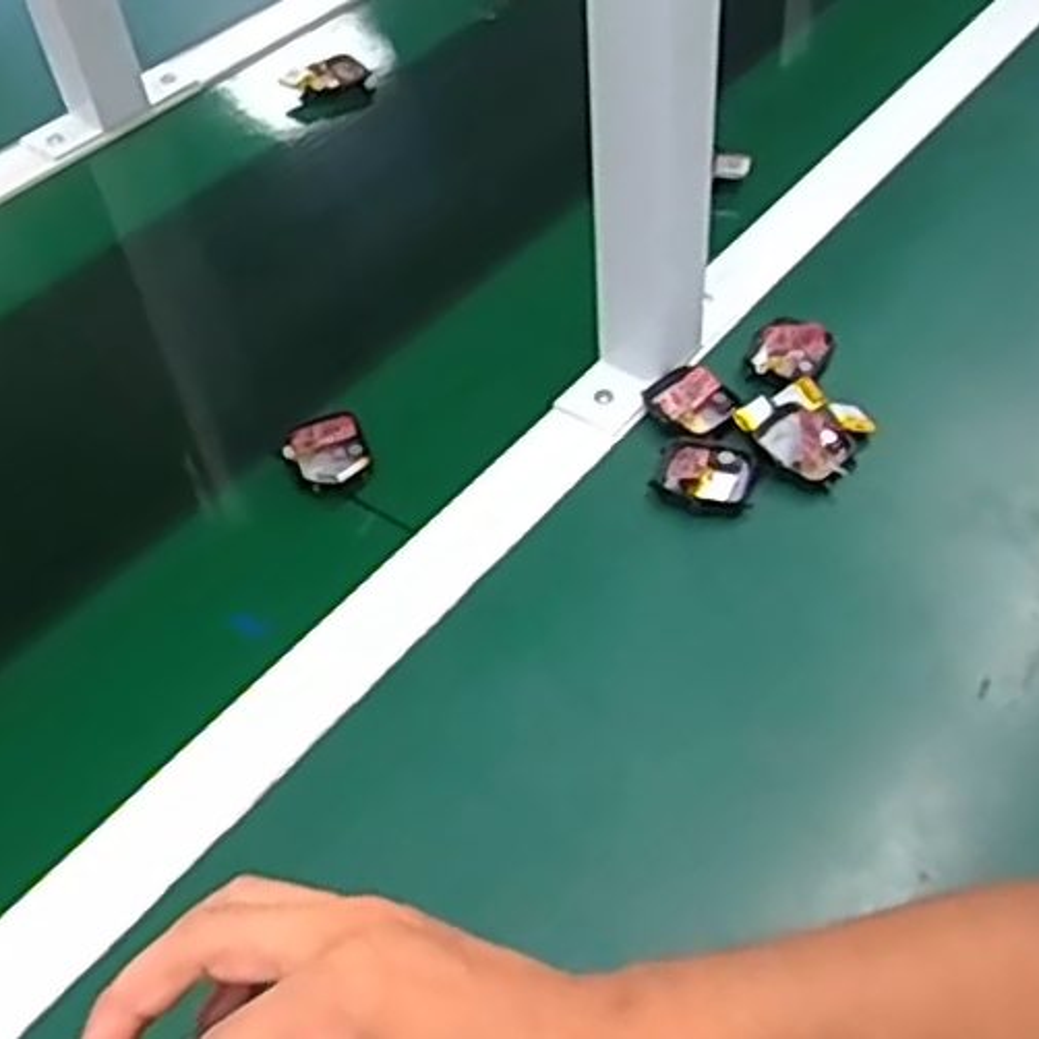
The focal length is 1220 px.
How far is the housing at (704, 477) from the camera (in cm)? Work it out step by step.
Opposite edges: (660, 461), (752, 493)
Real size ~ 4.6 cm
Size in the image = sqrt((752 - 660)**2 + (493 - 461)**2) = 97 px
Depth = focal length * real size / size in the image = 1220 * 4.6 / 97 = 57.9 cm
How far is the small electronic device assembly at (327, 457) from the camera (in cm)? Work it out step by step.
Opposite edges: (283, 460), (362, 430)
Real size ~ 4.1 cm
Size in the image = sqrt((362 - 283)**2 + (460 - 430)**2) = 85 px
Depth = focal length * real size / size in the image = 1220 * 4.1 / 85 = 58.8 cm
